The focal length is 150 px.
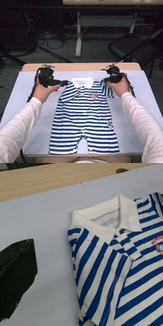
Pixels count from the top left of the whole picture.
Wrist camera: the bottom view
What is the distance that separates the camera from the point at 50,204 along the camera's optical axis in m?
0.27

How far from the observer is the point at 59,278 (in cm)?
20.8

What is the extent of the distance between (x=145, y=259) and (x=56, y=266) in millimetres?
144

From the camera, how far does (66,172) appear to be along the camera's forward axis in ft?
1.14

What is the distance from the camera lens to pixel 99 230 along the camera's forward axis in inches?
9.66

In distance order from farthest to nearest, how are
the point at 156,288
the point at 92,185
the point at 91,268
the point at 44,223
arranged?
the point at 92,185 → the point at 44,223 → the point at 156,288 → the point at 91,268

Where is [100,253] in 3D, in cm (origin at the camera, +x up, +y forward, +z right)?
(-1.4, 22.0, 3.0)

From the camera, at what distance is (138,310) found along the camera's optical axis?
0.654 feet

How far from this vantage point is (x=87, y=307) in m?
0.17

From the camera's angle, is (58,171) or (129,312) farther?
(58,171)

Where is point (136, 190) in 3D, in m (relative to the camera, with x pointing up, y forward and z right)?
(0.121, 0.318, 0.124)

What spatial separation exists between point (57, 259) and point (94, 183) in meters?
0.19

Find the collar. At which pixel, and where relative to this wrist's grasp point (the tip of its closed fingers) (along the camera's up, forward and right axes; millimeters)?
(107, 214), offset (58, 158, 27)

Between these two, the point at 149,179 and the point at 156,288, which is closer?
the point at 156,288

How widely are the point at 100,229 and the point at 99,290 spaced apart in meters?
0.10

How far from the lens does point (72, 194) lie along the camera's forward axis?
0.942 feet

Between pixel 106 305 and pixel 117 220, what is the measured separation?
0.498 ft

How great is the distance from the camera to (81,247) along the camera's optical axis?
8.21 inches
